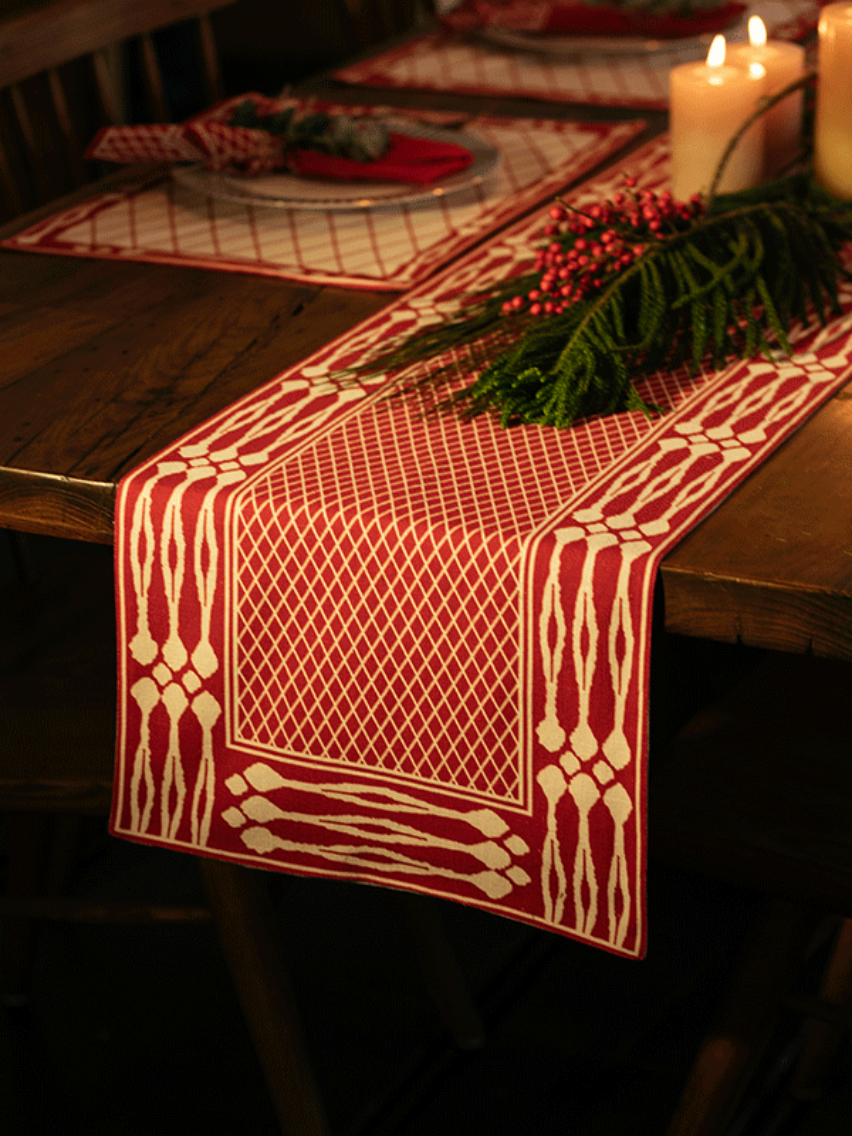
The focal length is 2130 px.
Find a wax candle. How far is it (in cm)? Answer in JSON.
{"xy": [713, 124], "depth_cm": 164.7}
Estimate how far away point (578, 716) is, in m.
1.304
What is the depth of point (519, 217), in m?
1.731
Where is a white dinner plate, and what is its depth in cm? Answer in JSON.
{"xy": [342, 190], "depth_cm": 176.7}
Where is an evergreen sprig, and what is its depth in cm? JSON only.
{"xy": [317, 131], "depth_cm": 177.8}
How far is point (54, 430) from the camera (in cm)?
142.3
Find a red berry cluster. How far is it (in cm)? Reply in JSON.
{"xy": [598, 244], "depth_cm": 150.3}
